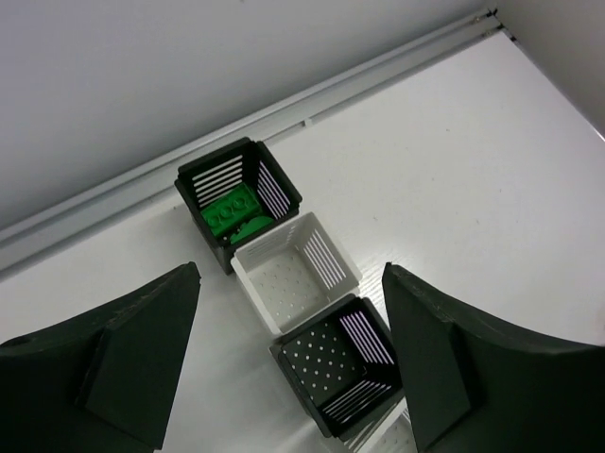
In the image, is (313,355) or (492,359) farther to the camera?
(313,355)

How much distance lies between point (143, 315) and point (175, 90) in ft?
1.092

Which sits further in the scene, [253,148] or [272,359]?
[272,359]

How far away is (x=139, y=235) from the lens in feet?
1.284

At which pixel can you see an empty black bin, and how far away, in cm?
(333, 371), 37.5 cm

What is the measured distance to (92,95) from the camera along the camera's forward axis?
0.321 metres

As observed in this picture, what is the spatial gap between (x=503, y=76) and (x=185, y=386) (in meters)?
0.599

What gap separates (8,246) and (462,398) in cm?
45.1

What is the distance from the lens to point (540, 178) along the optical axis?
0.503m

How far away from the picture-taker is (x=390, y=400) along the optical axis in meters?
0.276

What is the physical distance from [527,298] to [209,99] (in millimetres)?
441

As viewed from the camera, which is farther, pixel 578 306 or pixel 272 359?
pixel 578 306

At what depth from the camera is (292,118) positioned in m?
0.486

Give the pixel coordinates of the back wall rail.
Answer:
(285, 113)

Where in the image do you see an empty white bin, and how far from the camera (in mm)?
[295, 269], 403 mm

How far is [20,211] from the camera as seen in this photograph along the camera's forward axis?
38.7cm

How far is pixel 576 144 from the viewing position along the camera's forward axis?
0.535 meters

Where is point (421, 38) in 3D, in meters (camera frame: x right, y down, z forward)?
(0.179, -0.295, 0.573)

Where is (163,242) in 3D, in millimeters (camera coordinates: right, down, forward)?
(-152, 16, 393)

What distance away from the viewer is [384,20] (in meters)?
0.490
